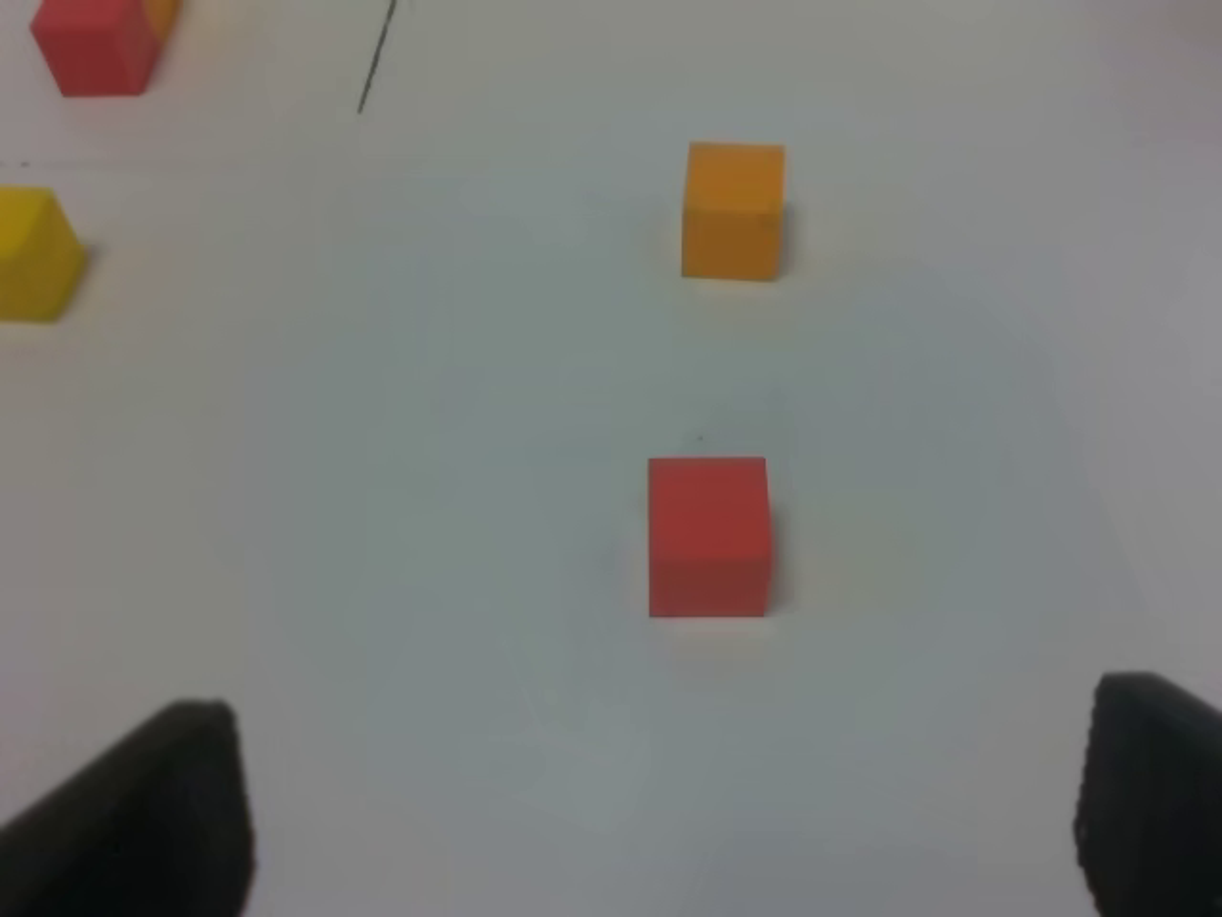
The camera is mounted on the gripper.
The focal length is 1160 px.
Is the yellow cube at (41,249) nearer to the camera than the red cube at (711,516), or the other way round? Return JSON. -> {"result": "red cube"}
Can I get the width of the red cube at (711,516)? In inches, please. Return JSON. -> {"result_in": 1.5}
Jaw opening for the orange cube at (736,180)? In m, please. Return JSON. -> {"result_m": 0.040}
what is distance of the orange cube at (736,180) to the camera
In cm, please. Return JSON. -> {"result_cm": 48.3}
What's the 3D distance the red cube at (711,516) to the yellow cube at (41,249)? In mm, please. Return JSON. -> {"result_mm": 302}
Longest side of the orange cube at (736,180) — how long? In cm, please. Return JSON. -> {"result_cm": 5.6}
